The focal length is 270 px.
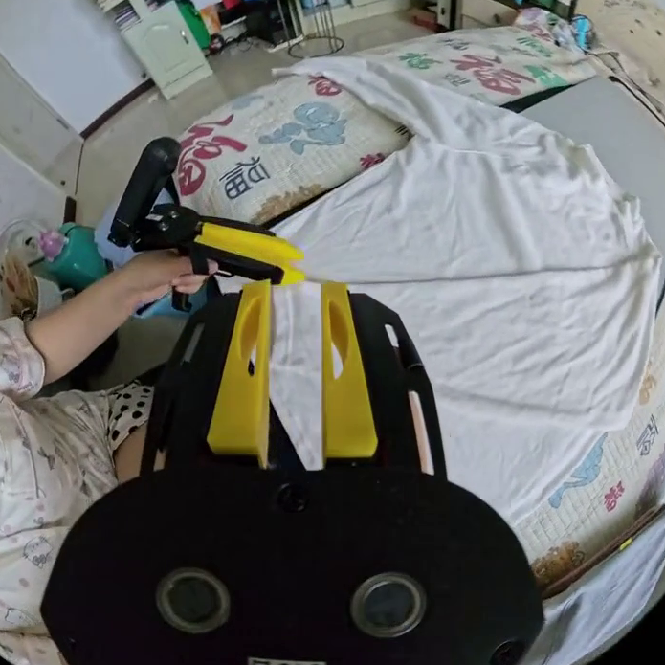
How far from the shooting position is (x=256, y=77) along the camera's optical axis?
4.726ft

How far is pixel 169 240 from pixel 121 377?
4.401 ft

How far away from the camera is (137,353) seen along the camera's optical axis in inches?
45.07

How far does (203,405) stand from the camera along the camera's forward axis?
2.70 inches

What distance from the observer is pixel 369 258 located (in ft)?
1.57

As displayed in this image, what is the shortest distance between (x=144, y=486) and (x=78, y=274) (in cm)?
164.2

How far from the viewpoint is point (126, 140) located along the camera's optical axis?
1.50m

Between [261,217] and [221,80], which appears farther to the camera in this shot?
[221,80]

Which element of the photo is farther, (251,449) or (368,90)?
(368,90)

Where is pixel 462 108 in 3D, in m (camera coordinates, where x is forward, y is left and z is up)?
(0.449, -0.325, 0.491)

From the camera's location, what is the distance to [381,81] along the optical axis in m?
0.49

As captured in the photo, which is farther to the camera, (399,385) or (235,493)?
(399,385)

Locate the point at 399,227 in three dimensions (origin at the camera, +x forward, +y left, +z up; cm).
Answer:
(47.7, -13.0, 19.3)

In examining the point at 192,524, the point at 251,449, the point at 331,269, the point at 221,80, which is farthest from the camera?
the point at 221,80

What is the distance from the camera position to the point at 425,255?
0.46 meters

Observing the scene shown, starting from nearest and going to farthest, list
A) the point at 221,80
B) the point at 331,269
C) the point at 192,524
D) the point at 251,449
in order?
the point at 192,524 < the point at 251,449 < the point at 331,269 < the point at 221,80

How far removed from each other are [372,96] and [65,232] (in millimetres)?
1671

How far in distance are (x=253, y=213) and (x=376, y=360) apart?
1.793ft

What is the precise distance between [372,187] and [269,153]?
27.1 cm

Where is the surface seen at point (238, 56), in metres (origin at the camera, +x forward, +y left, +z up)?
(1.583, 0.802, 2.602)

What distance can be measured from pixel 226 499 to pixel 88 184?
2.76 meters

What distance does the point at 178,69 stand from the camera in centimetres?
136.0

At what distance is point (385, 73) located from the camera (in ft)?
1.63
